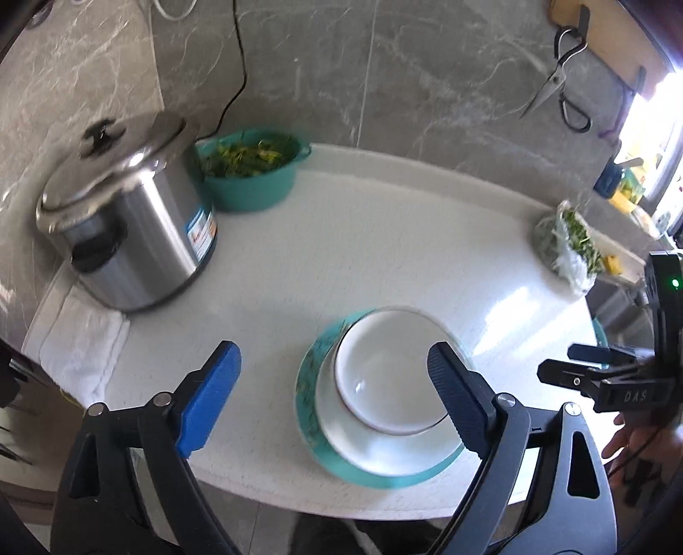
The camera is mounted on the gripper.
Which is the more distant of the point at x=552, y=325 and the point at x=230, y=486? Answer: point at x=552, y=325
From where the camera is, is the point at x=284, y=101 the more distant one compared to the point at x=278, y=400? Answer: yes
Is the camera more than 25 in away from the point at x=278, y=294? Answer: no
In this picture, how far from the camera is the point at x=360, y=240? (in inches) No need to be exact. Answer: 15
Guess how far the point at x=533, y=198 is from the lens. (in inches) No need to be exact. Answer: 17
